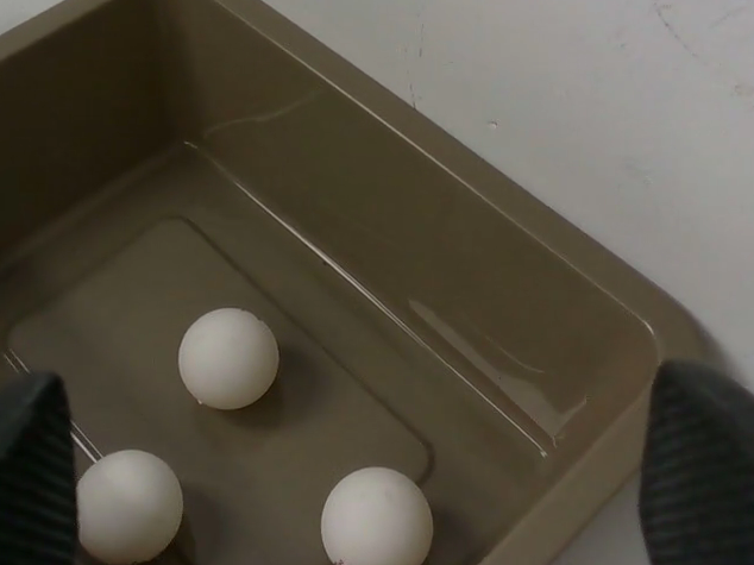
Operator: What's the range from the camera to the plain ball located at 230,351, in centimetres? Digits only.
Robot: 42.0
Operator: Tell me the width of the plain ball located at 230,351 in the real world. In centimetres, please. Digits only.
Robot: 3.9
